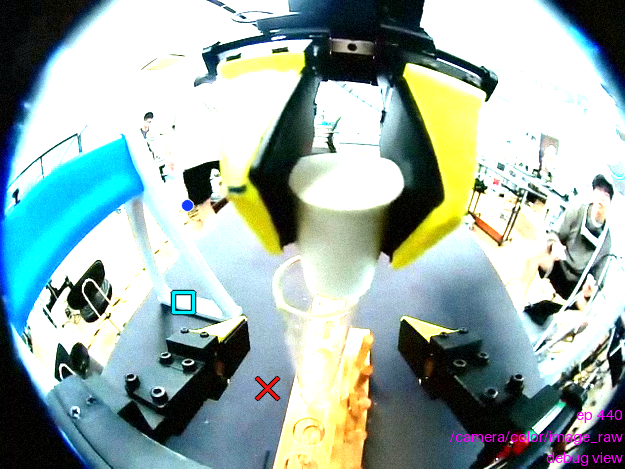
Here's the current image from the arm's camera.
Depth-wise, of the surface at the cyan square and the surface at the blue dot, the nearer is the surface at the cyan square.
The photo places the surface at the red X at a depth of 194 mm.
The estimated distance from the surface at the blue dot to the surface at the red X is 2949 mm.
